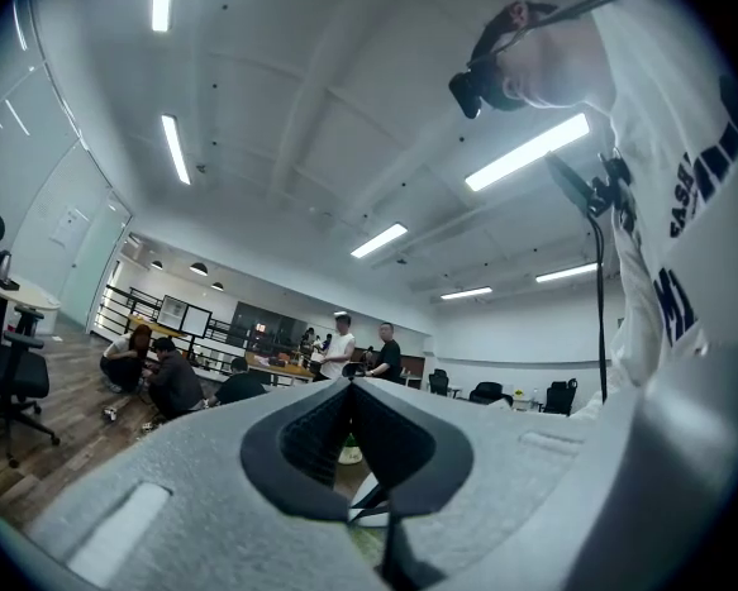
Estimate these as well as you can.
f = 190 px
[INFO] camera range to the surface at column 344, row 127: 190 centimetres
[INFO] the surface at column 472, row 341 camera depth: 488 centimetres
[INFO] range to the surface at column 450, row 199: 264 centimetres
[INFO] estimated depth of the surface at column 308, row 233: 403 centimetres
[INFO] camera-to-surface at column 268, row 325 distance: 617 centimetres
